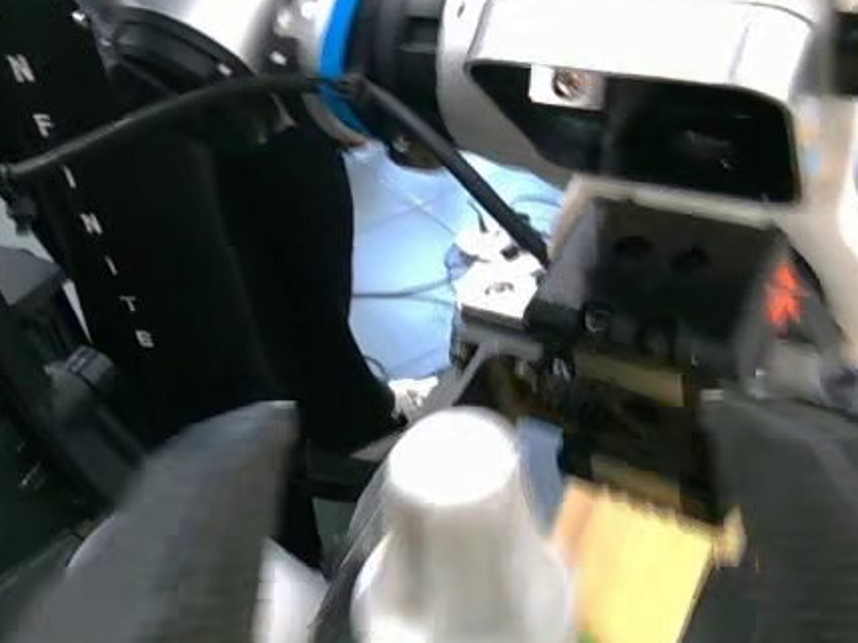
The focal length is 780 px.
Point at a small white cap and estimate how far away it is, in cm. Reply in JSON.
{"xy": [464, 593], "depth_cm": 8.1}
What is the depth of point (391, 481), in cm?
7.8
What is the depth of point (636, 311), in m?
0.125
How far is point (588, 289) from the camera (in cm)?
13.1
